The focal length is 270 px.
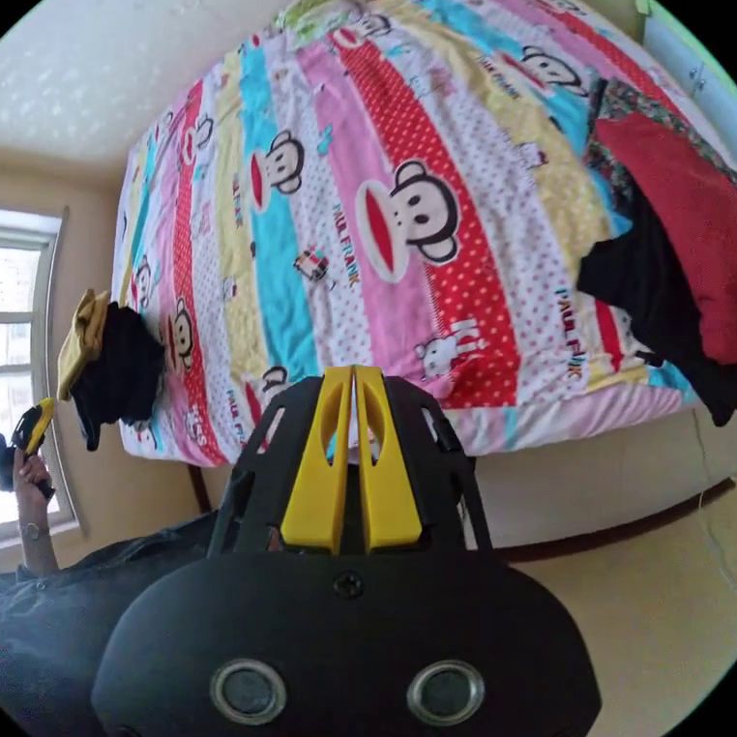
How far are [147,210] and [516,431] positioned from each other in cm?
139.8

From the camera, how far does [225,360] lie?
58.4 cm

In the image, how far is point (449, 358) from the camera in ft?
1.31

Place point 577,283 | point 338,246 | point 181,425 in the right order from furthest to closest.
point 181,425
point 338,246
point 577,283

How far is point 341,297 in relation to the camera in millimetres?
485

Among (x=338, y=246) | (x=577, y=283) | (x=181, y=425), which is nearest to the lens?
(x=577, y=283)

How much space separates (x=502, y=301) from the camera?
38.0 cm

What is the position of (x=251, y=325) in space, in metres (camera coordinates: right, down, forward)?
(-0.253, -0.095, 0.551)

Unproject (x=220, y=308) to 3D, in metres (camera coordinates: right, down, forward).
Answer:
(-0.360, -0.150, 0.588)

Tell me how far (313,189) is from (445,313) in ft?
1.26

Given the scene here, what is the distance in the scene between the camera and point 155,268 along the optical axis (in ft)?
2.36

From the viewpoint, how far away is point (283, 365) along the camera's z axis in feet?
1.73

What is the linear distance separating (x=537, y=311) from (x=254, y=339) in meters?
0.54

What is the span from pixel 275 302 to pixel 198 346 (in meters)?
0.28

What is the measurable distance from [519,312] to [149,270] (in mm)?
1106

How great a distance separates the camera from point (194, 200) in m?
0.63

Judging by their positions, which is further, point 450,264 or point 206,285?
point 206,285

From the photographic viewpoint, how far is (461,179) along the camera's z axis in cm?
38.4

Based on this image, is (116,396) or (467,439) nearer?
(467,439)

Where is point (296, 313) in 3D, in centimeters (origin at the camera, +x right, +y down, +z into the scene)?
(-14.2, -10.9, 51.8)

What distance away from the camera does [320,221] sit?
493 millimetres

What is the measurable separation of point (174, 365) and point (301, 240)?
53.7 centimetres

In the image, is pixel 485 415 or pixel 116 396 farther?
pixel 116 396
